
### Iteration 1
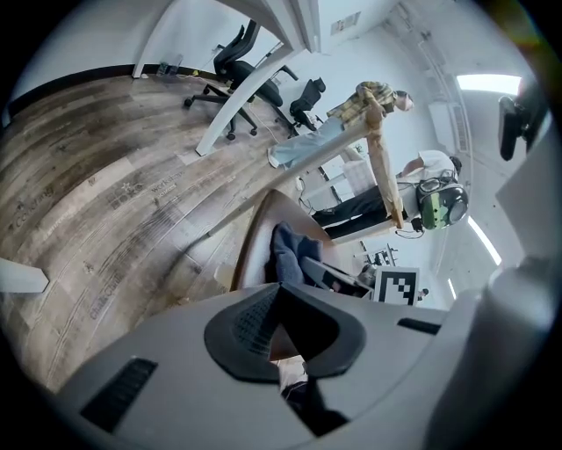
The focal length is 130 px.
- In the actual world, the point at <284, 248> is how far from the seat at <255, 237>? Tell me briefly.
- Estimated: 55 millimeters.
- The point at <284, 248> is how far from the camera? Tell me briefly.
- About 227 millimeters from the camera.

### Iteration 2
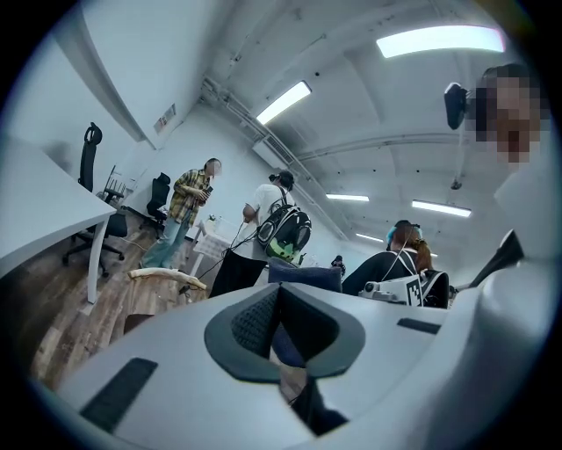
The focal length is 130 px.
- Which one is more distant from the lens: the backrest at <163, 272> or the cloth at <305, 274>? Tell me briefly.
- It would be the backrest.
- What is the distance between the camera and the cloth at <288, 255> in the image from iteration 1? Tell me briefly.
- 212 millimeters.
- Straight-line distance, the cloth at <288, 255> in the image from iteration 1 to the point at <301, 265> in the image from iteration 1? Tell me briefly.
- Somewhere around 39 millimeters.
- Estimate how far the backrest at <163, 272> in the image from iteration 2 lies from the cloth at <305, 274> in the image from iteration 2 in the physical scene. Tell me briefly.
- Straight line: 700 millimeters.
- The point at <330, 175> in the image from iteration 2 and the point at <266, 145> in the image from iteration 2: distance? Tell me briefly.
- I get 2212 millimeters.
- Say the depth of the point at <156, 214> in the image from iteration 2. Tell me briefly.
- Somewhere near 2023 millimeters.
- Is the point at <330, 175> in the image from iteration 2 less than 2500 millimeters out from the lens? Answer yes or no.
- No.
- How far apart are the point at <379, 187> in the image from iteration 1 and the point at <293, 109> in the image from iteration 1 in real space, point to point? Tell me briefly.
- Around 2414 millimeters, point to point.
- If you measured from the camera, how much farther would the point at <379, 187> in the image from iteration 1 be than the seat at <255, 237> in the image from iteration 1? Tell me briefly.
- Around 117 millimeters deeper.
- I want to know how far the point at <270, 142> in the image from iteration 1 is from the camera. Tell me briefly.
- I'd estimate 1440 millimeters.
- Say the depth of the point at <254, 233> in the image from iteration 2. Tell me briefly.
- About 1069 millimeters.
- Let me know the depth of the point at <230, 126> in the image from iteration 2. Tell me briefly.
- Roughly 2973 millimeters.
